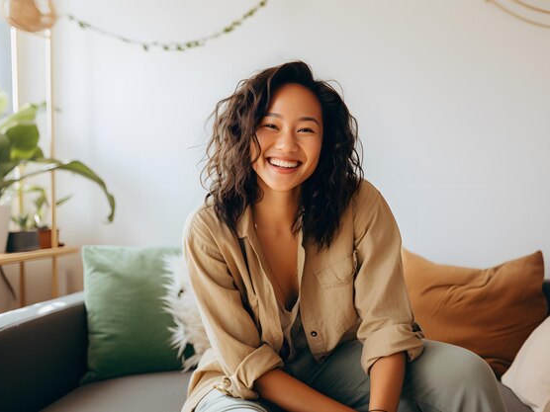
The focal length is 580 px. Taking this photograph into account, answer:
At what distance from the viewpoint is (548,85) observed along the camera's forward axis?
191cm

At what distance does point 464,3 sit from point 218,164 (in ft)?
3.75

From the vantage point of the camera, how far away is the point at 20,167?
2012 mm

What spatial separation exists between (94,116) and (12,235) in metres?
0.54

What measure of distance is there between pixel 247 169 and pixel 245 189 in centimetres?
5

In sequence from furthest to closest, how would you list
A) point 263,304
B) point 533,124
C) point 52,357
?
point 533,124 > point 52,357 > point 263,304

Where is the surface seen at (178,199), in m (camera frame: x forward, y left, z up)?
(2.10, 0.35, 0.03)

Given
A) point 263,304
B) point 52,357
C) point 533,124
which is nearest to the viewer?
point 263,304

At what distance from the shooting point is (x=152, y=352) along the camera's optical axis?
64.7 inches

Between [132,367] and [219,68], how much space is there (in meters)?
1.06

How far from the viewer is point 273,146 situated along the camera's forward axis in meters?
1.25

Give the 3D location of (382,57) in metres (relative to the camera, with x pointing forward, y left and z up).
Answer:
(1.99, -0.37, 0.51)

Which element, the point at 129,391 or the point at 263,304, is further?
the point at 129,391

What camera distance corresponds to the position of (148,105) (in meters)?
2.10

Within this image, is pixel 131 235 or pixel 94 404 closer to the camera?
pixel 94 404

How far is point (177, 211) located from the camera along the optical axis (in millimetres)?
2108

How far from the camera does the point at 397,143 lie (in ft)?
6.52

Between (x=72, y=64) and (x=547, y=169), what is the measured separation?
1.71m

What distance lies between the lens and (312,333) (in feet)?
4.14

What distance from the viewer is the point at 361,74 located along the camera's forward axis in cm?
200

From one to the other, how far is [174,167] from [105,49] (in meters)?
0.50

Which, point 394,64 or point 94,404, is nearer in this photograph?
point 94,404

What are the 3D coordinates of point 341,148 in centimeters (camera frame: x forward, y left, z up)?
(133, -15, 13)
